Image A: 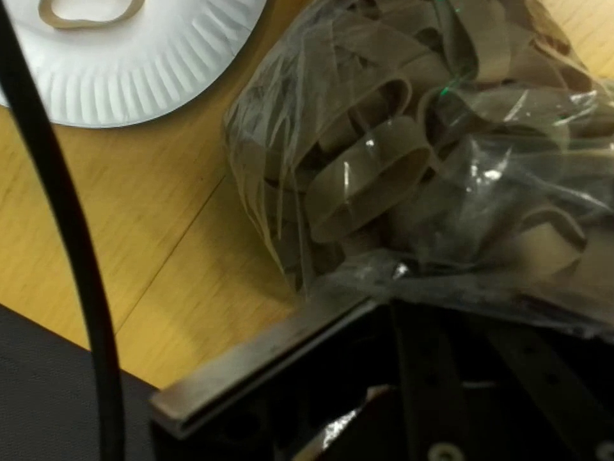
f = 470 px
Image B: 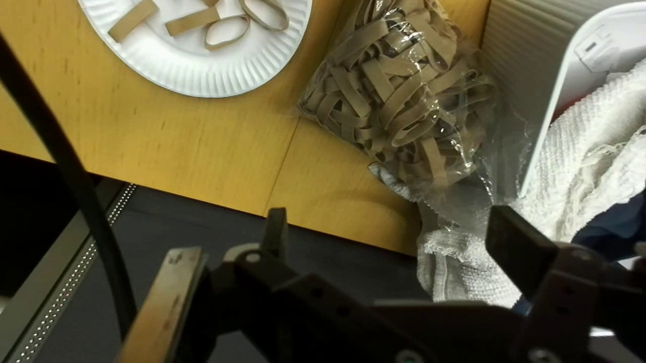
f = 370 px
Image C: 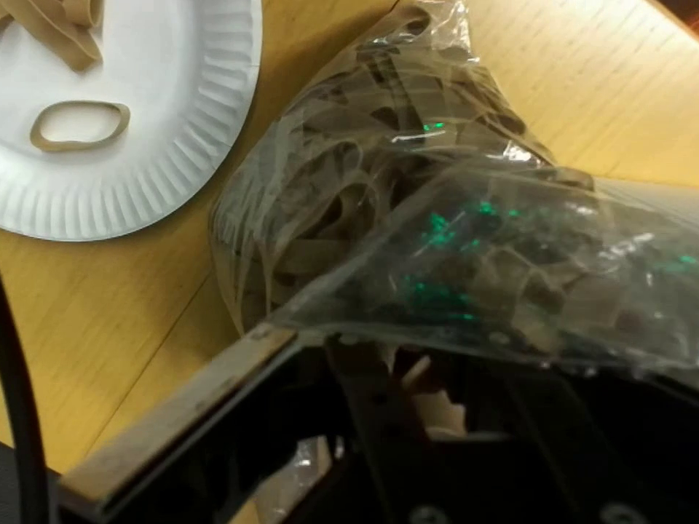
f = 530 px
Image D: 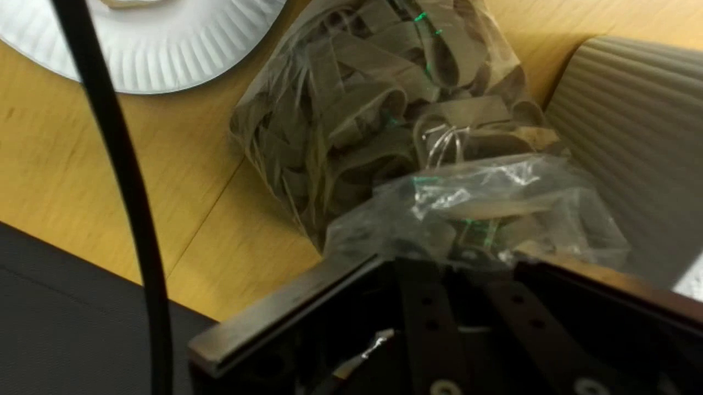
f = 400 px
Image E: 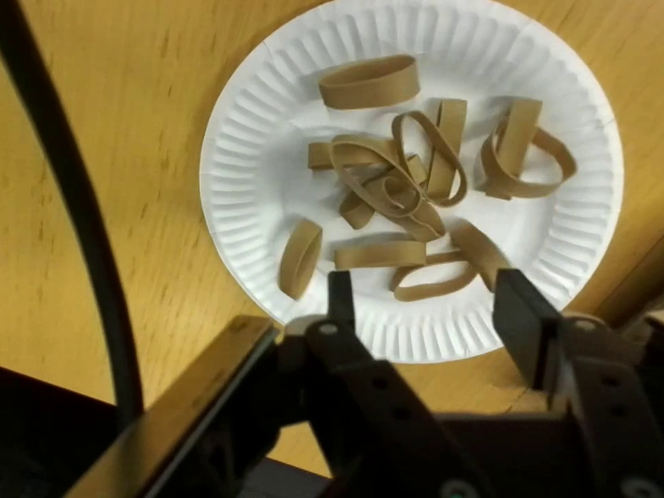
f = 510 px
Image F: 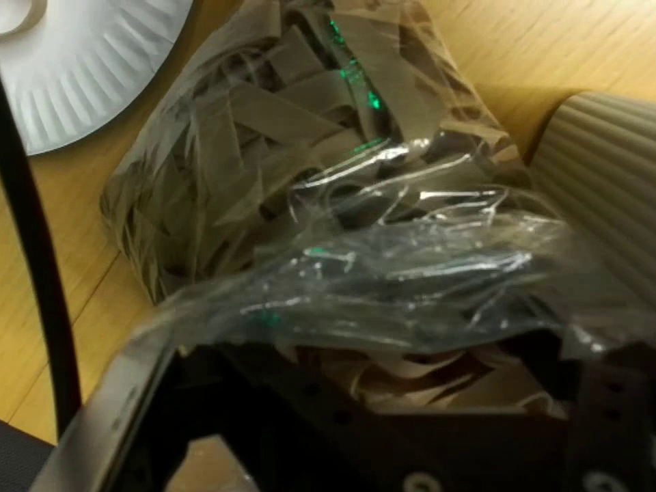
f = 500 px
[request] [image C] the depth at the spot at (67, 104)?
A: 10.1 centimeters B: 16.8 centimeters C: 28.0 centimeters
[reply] C
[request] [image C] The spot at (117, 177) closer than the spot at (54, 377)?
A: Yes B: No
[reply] A
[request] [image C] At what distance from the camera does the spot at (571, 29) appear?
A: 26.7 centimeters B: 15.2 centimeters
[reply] A
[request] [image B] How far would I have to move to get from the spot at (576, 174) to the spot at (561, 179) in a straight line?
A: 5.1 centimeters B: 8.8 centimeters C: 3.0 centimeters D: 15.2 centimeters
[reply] C
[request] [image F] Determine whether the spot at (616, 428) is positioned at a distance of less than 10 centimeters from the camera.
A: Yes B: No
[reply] A
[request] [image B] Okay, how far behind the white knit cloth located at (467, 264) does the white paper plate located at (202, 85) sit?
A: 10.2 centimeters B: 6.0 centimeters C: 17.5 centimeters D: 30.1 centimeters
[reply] B
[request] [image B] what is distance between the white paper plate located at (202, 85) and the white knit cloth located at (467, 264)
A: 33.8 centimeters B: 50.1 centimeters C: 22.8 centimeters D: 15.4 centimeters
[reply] A
